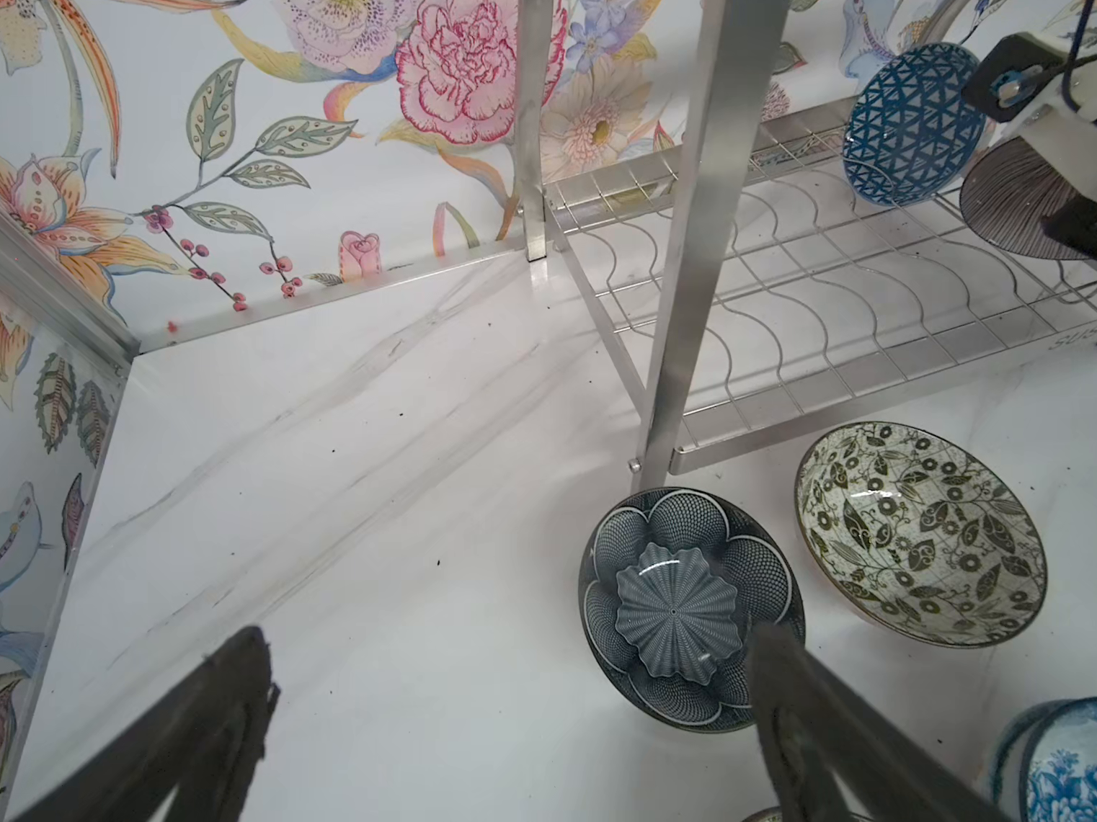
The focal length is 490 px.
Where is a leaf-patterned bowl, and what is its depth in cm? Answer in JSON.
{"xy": [917, 532], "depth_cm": 30.2}
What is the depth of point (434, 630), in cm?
32.0
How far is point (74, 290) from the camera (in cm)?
47.3
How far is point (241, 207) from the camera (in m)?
0.468
